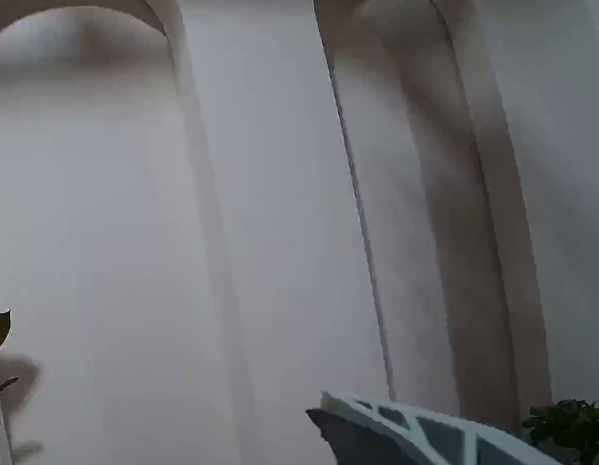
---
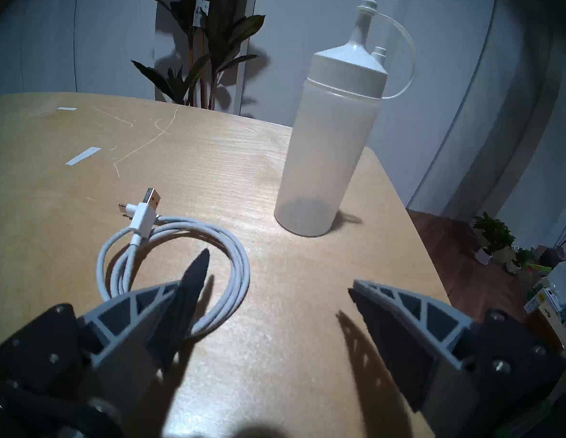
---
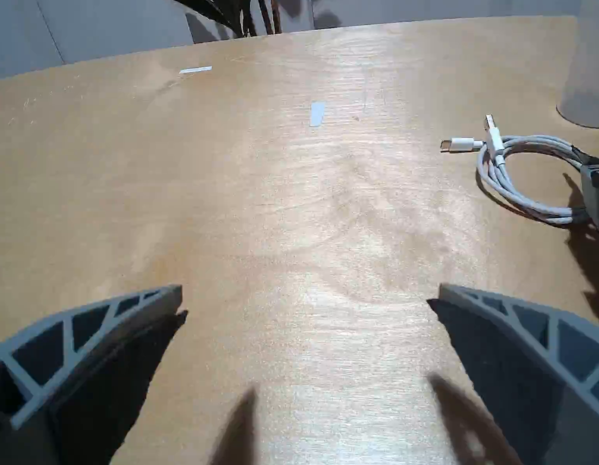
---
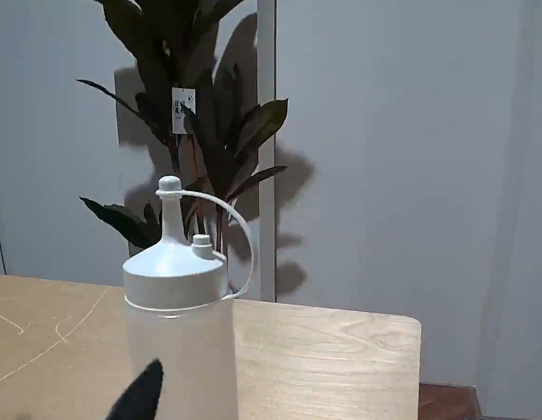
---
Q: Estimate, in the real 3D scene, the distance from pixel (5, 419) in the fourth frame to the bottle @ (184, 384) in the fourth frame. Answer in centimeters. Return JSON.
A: {"answer_cm": 18}
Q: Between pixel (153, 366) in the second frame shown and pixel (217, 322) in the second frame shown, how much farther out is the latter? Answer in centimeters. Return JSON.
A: {"answer_cm": 5}
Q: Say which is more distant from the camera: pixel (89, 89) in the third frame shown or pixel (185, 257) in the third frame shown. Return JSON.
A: {"answer": "pixel (89, 89) in the third frame shown"}
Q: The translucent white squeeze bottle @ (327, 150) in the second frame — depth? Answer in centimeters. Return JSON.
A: {"answer_cm": 14}
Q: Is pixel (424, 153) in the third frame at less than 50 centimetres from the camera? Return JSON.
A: {"answer": true}
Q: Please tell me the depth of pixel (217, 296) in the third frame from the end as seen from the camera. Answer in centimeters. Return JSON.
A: {"answer_cm": 13}
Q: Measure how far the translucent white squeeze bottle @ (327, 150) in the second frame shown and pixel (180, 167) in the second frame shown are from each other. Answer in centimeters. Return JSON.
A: {"answer_cm": 16}
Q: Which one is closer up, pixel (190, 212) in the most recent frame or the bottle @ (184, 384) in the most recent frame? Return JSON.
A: {"answer": "bottle @ (184, 384) in the most recent frame"}
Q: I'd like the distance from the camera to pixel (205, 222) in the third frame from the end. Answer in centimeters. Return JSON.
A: {"answer_cm": 18}
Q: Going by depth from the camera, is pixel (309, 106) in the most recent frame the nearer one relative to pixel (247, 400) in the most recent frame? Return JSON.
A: {"answer": false}
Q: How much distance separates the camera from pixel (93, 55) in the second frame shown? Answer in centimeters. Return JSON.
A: {"answer_cm": 126}
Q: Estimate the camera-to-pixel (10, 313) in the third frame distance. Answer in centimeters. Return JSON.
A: {"answer_cm": 24}
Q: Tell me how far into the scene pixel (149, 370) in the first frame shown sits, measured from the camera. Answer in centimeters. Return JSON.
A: {"answer_cm": 161}
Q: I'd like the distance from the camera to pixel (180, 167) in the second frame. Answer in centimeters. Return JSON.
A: {"answer_cm": 23}
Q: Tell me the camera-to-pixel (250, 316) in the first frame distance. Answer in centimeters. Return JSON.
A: {"answer_cm": 159}
